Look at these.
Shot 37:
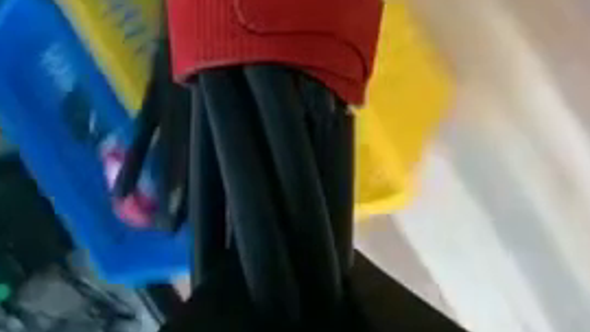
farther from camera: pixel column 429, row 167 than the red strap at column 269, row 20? yes
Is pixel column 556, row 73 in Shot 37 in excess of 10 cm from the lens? yes
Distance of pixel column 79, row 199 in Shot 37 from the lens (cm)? 40.6
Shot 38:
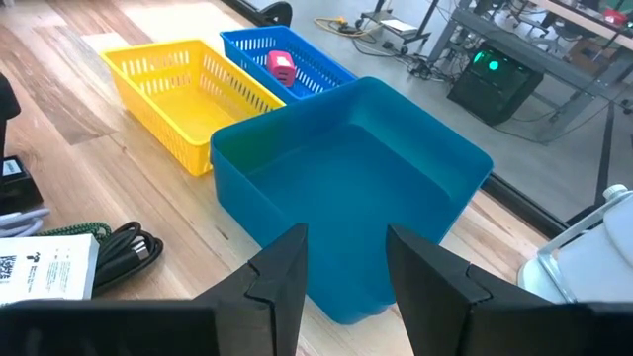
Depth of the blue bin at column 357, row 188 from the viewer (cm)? 36.2
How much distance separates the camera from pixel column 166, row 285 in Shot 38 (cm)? 23.4
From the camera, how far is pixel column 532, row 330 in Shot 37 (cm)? 29.6
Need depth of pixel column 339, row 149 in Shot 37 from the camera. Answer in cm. 9.3
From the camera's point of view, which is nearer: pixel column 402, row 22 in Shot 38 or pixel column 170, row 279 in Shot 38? pixel column 170, row 279 in Shot 38
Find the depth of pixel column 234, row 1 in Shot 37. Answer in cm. 8.5
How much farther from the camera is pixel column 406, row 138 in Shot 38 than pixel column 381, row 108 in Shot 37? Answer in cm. 20.3
